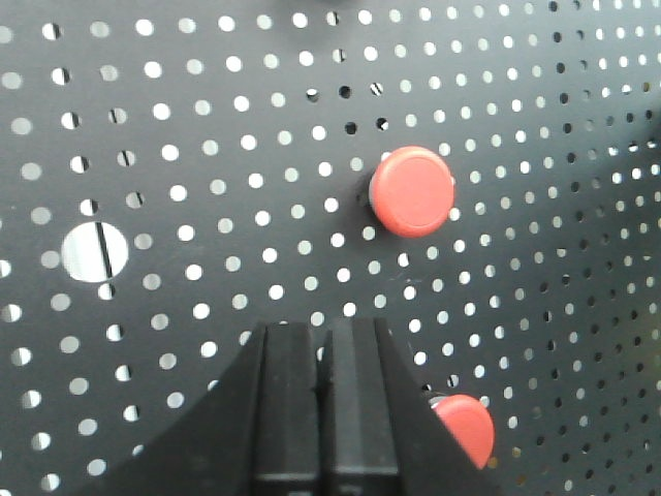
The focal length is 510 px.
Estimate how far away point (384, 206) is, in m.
0.214
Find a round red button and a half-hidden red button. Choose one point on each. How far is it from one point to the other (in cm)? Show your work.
Round red button: at (412, 190), depth ≈ 21.7 cm
Half-hidden red button: at (462, 428), depth ≈ 22.8 cm
Offset across the image ≈ 10.7 cm
Depth offset = 22.8 - 21.7 = 1.1 cm
Straight-line distance = √(offset across the image² + depth offset²) = √(10.7² + 1.1²) = 10.8 cm
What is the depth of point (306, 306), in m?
0.222
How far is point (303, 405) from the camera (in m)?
0.085
